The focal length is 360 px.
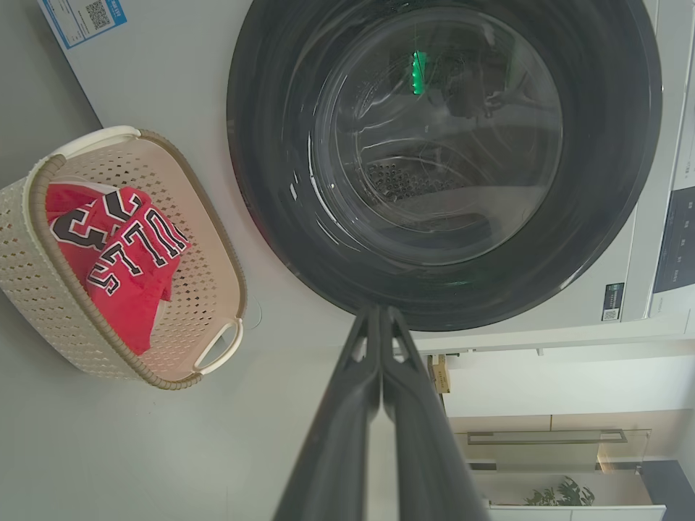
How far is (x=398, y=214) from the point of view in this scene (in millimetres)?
518

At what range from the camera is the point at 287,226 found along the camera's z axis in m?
0.49

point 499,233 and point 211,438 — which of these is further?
point 211,438

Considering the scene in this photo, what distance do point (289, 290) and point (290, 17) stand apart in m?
0.36

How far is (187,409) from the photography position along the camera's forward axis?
643 millimetres

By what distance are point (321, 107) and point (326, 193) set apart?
10.7 centimetres

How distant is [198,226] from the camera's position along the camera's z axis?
523 mm

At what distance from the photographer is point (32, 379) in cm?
40.0

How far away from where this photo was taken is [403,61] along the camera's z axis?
0.43 meters

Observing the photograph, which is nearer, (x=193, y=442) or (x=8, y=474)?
(x=8, y=474)

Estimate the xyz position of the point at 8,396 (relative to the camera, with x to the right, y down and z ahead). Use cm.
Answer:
(-35.7, 14.3, 37.6)

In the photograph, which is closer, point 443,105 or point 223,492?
point 443,105

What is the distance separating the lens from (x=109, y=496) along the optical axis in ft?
1.58

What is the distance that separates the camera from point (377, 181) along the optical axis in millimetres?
509

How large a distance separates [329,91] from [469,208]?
0.24 m

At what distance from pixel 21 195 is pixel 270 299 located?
33.8 centimetres

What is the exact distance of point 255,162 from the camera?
0.46 m

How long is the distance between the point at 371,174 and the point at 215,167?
0.21 m

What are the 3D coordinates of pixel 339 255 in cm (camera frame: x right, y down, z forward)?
(-1.0, -0.6, 49.3)

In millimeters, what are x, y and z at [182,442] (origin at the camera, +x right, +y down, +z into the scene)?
(-291, 322, 627)

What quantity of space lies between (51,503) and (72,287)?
287 mm
